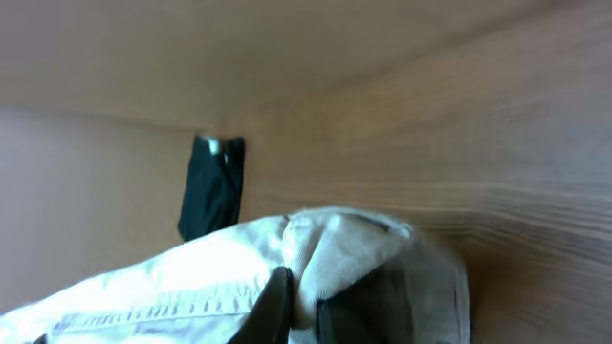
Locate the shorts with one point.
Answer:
(334, 253)

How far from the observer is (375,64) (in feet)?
1.15

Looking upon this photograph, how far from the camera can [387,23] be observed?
26.7 cm

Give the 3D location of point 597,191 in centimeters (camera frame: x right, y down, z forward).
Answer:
(17.8, 1.3, 18.6)

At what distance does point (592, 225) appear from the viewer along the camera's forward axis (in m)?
0.18

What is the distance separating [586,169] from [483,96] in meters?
0.09

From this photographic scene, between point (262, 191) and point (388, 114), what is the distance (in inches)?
11.08

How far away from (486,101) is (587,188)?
94mm

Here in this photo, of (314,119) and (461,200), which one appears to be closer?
(461,200)

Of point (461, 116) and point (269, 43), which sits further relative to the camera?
point (269, 43)

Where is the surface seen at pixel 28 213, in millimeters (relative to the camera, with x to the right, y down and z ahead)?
(-736, 115, 822)

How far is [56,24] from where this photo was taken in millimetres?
332

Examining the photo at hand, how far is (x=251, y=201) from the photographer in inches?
22.31

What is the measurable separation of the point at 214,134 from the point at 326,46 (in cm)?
56.3

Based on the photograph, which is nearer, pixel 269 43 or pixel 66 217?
pixel 269 43

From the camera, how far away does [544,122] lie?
0.21 m

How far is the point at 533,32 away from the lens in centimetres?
23.1

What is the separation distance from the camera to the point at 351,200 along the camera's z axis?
1.176 ft
